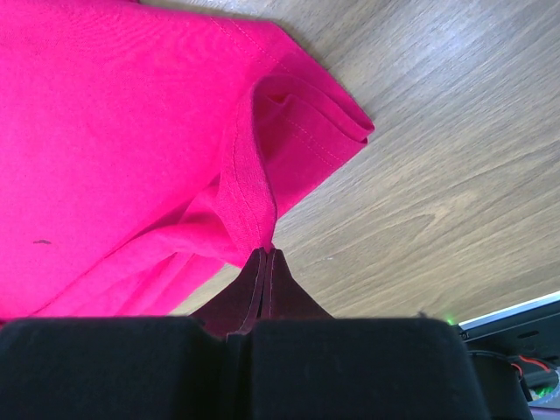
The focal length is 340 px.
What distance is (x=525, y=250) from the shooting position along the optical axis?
237mm

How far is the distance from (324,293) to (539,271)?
16.1 centimetres

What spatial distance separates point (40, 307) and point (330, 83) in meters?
0.395

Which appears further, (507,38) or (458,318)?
(458,318)

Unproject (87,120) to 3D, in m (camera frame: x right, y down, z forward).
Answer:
(-0.129, -0.061, 0.226)

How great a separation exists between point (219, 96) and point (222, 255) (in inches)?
4.38

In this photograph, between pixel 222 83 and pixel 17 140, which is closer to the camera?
pixel 222 83

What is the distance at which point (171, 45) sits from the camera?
18.9 centimetres

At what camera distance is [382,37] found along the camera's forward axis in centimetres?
17.3

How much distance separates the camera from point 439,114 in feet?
0.628

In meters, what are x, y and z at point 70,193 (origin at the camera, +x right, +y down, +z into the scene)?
(-0.168, -0.014, 0.269)

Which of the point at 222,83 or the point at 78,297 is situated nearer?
the point at 222,83

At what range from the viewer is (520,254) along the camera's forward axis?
0.240m

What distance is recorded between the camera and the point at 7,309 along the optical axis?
39.2cm

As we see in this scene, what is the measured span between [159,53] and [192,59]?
0.064 feet

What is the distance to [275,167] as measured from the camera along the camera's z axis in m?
0.219

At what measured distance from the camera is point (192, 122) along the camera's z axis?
0.218 metres
